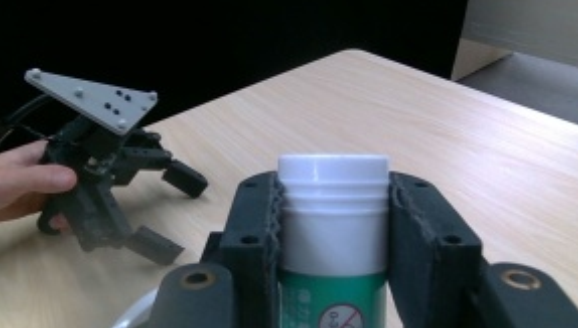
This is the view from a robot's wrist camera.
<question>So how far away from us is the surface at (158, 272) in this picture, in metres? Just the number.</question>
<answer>0.352</answer>
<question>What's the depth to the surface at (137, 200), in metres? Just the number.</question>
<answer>0.438</answer>
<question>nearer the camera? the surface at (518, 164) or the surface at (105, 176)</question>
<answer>surface at (105, 176)</answer>
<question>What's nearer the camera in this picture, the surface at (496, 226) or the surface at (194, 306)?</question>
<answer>surface at (194, 306)</answer>
